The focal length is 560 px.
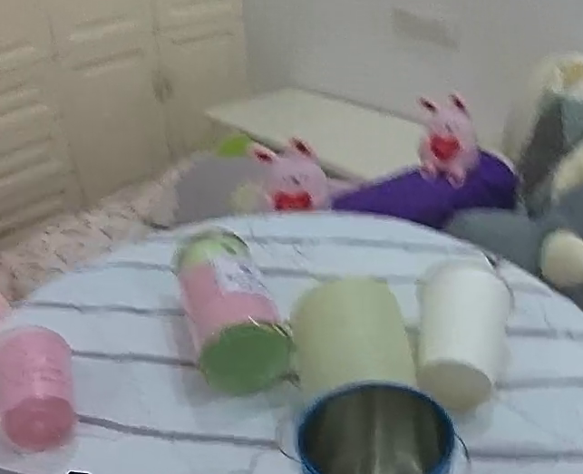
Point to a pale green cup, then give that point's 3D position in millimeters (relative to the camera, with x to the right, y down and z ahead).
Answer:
(355, 337), at (39, 60, 332)

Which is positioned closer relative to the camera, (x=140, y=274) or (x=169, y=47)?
(x=140, y=274)

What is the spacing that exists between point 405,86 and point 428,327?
1.36m

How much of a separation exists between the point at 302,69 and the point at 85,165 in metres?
0.87

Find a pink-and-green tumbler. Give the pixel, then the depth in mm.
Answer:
(228, 310), 367 mm

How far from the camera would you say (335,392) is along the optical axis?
0.23 m

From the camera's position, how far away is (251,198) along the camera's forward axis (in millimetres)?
1271

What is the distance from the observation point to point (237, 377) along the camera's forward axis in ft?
1.22

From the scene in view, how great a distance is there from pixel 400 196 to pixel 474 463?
26.82 inches

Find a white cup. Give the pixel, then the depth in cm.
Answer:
(464, 328), 34.5 cm

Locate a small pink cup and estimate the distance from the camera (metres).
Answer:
[34, 387], 0.329 metres

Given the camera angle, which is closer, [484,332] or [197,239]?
[484,332]

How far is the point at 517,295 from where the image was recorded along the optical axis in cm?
45.8

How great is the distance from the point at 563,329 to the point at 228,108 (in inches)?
63.89

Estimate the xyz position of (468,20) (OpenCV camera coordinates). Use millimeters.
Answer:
(443, -577, 1331)

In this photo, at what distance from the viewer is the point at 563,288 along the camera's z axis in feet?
2.74

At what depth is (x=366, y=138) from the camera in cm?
153.1

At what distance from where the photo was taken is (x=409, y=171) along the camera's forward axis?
1028mm

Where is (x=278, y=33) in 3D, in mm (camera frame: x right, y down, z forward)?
(-58, -772, 2025)

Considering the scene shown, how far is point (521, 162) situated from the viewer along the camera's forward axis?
3.446 ft

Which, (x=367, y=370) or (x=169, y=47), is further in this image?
(x=169, y=47)
